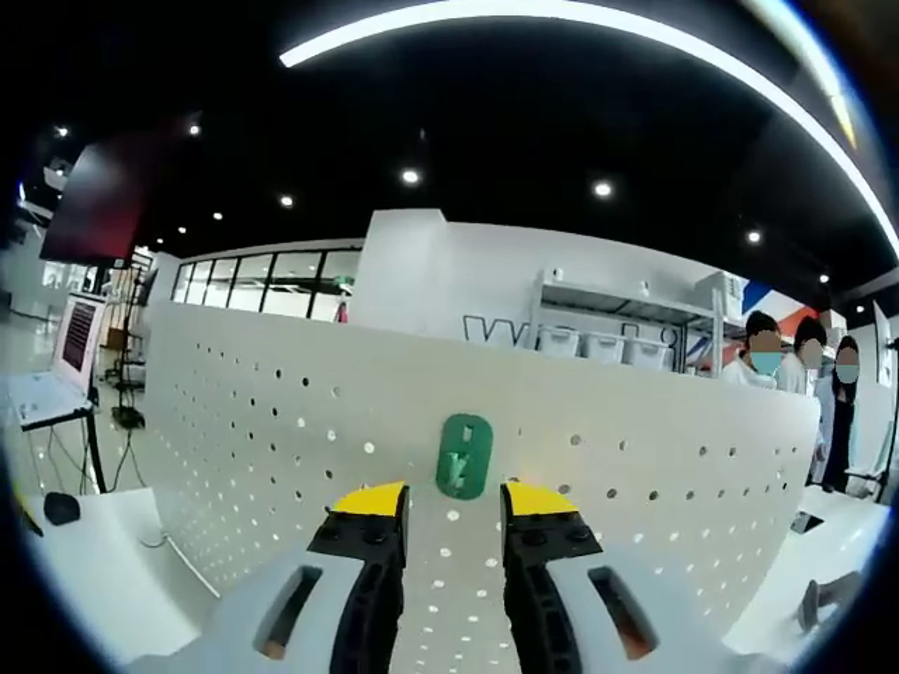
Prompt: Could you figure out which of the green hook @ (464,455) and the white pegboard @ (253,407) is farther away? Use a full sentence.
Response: Ranking the green hook @ (464,455) and the white pegboard @ (253,407) by depth, the farther comes out as the white pegboard.

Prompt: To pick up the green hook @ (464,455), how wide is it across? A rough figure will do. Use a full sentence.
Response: The green hook @ (464,455) measures 26 mm across.

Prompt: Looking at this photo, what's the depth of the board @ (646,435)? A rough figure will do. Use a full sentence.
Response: The distance from the camera to the board @ (646,435) comes out to 121 mm.

